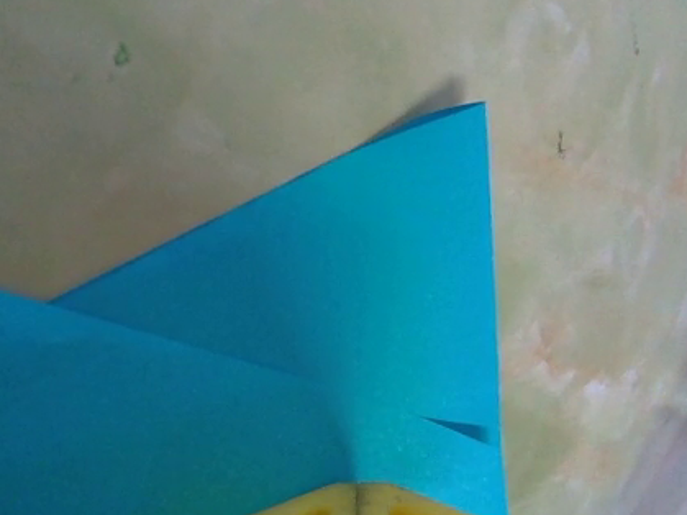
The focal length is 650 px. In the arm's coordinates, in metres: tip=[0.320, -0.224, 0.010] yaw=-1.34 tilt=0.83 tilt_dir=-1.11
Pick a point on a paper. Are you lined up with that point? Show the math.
Paper: pixel (317, 356)
Where the gripper would land if it went straight down: (358, 474)
Error right in the picture: about -0.010 m
Error up in the picture: about 0.024 m
Picture right, in the arm's axes = (cos(yaw), sin(yaw)) = (cos(-1.34), sin(-1.34)) = (0.229, -0.973)
Picture up, in the arm's axes = (-sin(yaw), cos(yaw)) = (0.973, 0.229)
Move = error right * picture right + error up * picture up = -0.010 * (0.229, -0.973) + 0.024 * (0.973, 0.229) = (0.021, 0.015) m
Goal = tip + move = (0.320, -0.224) + (0.021, 0.015) = (0.341, -0.209) m
Distance to move = sqrt(0.021^2 + 0.015^2) = 0.026 m
Lined up (within 0.02 m)? 0.026 >= 0.02, so no
